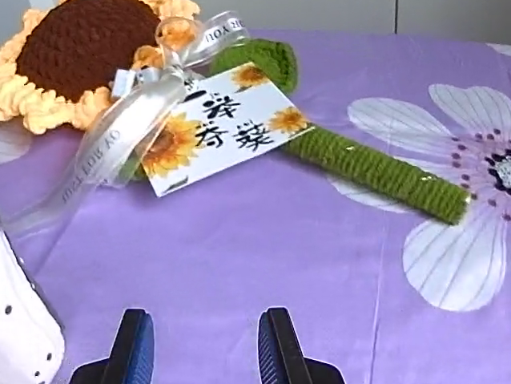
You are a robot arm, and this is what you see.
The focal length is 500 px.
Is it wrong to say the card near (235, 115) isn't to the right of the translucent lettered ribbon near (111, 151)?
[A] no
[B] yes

B

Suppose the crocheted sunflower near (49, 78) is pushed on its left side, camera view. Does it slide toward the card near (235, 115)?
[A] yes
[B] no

A

